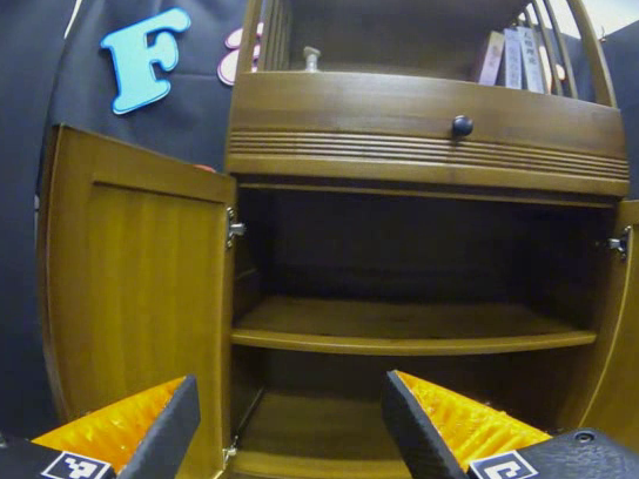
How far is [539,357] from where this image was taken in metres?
0.595

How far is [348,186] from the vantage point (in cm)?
44.1

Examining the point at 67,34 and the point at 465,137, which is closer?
the point at 465,137

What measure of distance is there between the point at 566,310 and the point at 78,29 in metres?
1.456

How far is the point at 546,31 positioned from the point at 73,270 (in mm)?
949

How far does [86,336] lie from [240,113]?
0.349 meters

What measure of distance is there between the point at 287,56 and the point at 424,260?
2.128ft

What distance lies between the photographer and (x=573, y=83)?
21.73 inches

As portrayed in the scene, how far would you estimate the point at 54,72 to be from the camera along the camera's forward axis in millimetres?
714

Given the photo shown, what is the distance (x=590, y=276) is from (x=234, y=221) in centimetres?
53.9

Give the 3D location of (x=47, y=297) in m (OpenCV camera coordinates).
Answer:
(-0.159, 0.042, 0.177)

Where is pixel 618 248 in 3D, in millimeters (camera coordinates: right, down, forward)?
(415, 23, 400)

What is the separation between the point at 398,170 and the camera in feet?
1.412

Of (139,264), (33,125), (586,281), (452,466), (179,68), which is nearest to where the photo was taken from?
(452,466)

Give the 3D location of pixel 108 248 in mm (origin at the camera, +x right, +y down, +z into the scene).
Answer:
(-149, 9, 237)

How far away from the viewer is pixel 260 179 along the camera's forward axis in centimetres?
44.6

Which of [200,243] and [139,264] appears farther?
[200,243]

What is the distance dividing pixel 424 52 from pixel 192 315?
0.926 metres

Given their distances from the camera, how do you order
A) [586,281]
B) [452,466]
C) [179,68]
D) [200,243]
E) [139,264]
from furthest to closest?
1. [179,68]
2. [586,281]
3. [200,243]
4. [139,264]
5. [452,466]

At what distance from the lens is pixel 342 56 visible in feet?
2.920

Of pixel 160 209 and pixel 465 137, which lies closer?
pixel 160 209

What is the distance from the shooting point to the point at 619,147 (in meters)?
0.409

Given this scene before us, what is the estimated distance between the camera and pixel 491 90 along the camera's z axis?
43.1 centimetres
